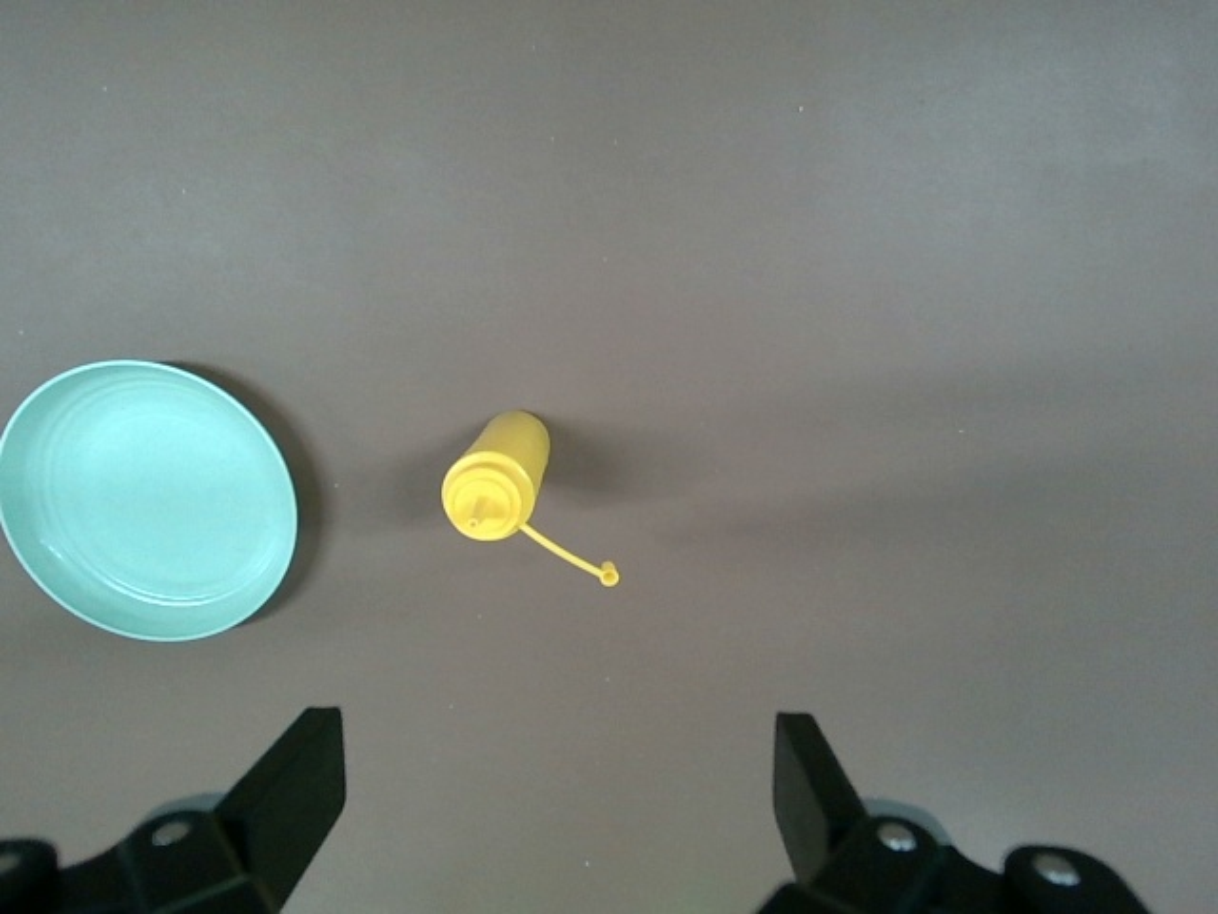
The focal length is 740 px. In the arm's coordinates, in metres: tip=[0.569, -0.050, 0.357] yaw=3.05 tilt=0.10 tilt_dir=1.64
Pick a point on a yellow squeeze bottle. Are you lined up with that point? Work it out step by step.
Yellow squeeze bottle: pixel (491, 486)
Where the gripper would land: (584, 438)
Error right in the image ≈ -0.044 m
Error up in the image ≈ 0.003 m
Image right, in the arm's axes = (cos(yaw), sin(yaw)) = (cos(3.05), sin(3.05)) = (-0.996, 0.091)
Image up, in the arm's axes = (-sin(yaw), cos(yaw)) = (-0.091, -0.996)
Move = error right * image right + error up * image up = -0.044 * (-0.996, 0.091) + 0.003 * (-0.091, -0.996) = (0.044, -0.007) m
Goal = tip + move = (0.569, -0.050) + (0.044, -0.007) = (0.613, -0.057) m
Distance to move = sqrt(0.044^2 + (-0.007)^2) = 0.045 m
Lined up (within 0.02 m)? 0.045 >= 0.02, so no
